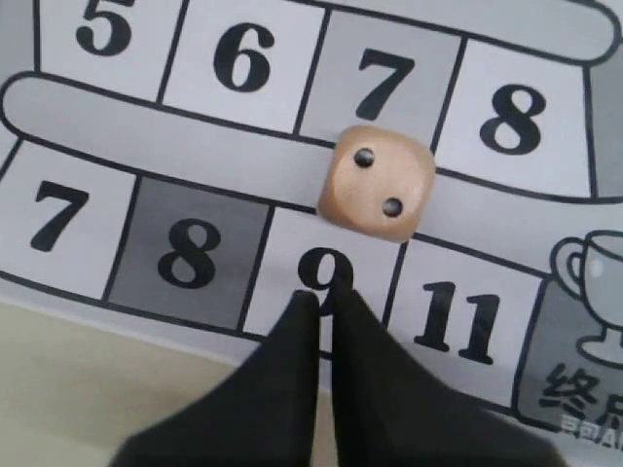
Question: Checking: how far is the board @ (171, 128) from the die @ (377, 189)?
Answer: They're about 74 millimetres apart.

Question: Report the depth value at the board.
Answer: 161 millimetres from the camera.

Question: To grasp the die, what opening width is needed?
Answer: About 28 millimetres, judging by the image.

